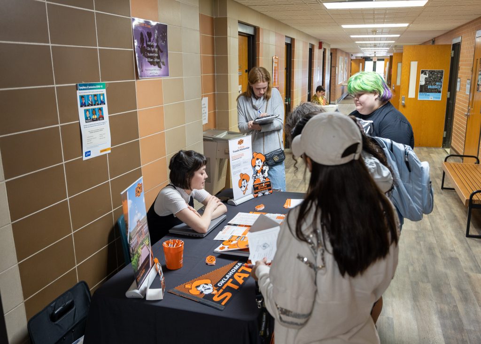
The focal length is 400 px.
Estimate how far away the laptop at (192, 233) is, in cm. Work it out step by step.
Edges: (168, 231), (225, 219)
Physical size ≈ 34.0 cm
Apparent size = √((225 - 168)² + (231 - 219)²) = 58 px
Distance from the camera = focal length × physical size / apparent size = 400 × 34.0 / 58 = 234.5 cm
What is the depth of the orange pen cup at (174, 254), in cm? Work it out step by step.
Edges: (173, 239), (173, 270)
Physical size ≈ 15.0 cm
Apparent size = 270 - 239 = 31 px
Distance from the camera = focal length × physical size / apparent size = 400 × 15.0 / 31 = 193.5 cm
